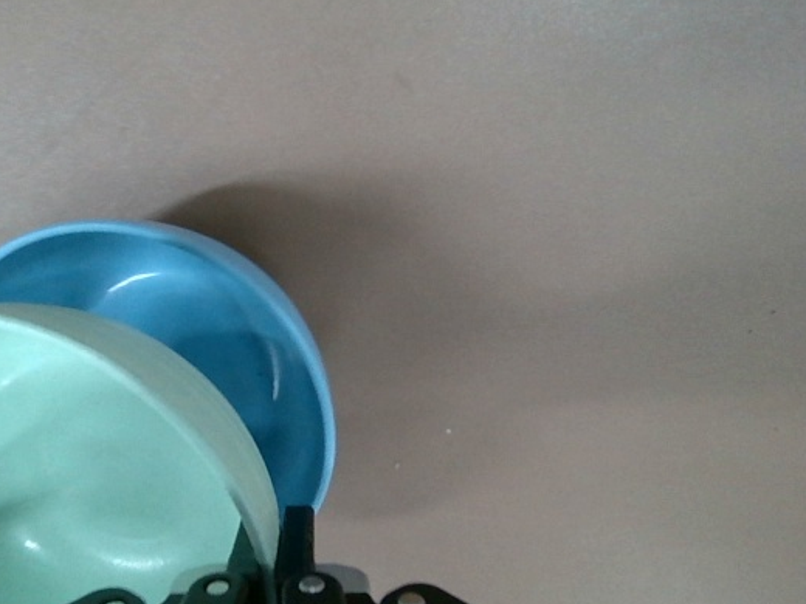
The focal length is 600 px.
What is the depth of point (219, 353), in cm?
22.3
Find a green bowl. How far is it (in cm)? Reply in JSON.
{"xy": [5, 473], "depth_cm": 18.5}
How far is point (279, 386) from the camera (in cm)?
22.3
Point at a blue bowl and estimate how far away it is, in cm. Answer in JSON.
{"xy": [227, 335], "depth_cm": 22.1}
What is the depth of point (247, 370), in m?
0.224
